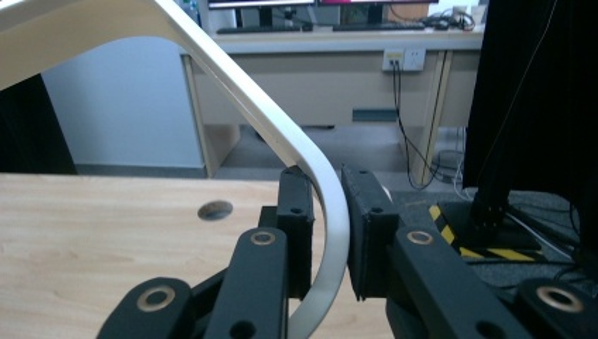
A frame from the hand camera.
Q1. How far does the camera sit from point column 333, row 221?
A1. About 0.09 m.

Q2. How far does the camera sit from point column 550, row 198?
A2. About 1.40 m.

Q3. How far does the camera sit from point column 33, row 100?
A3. About 1.32 m.

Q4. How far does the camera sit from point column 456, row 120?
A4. About 1.40 m.

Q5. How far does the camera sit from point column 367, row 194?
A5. About 0.09 m.

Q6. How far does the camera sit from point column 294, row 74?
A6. About 1.40 m.

